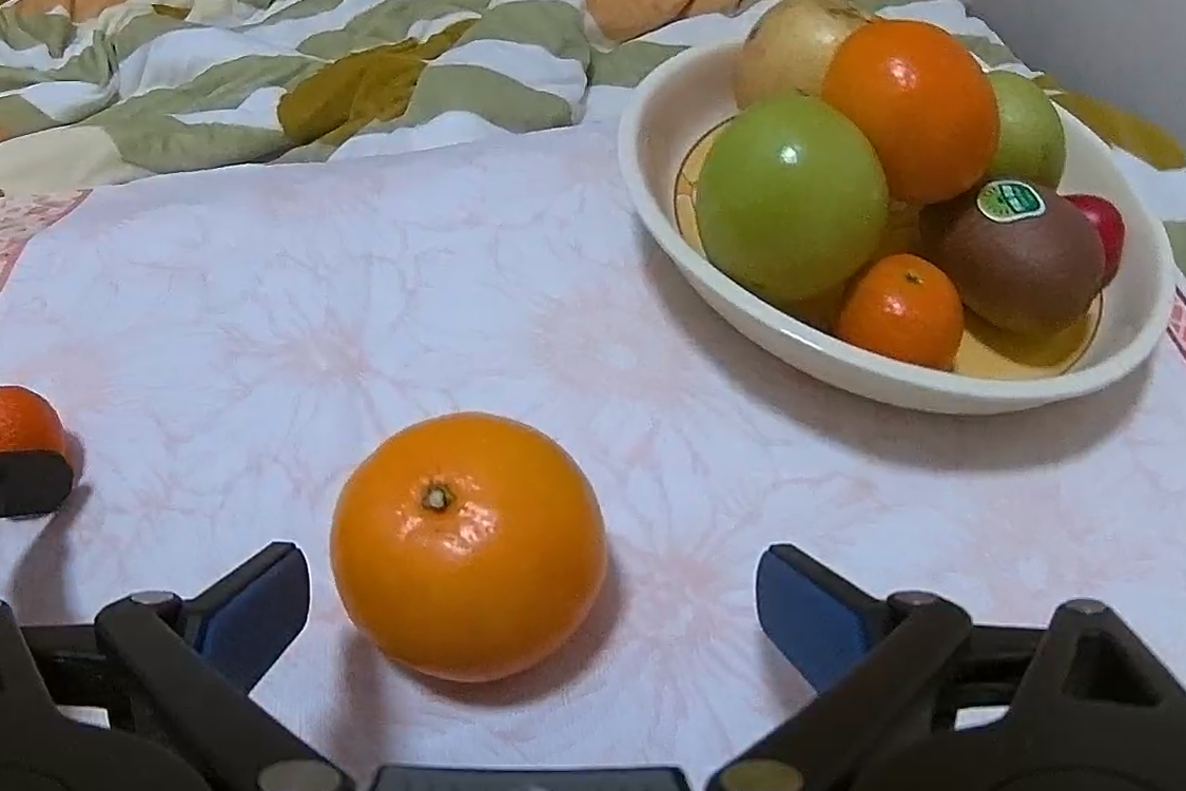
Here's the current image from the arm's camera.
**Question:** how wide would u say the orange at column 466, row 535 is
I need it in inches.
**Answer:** roughly 2 inches

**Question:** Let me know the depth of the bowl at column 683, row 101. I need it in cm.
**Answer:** Approximately 28 centimeters.

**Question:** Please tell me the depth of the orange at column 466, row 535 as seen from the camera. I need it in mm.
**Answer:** The depth is 147 millimeters.

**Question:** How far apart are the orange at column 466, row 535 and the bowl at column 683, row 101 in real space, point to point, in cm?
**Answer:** It's about 20 centimeters.

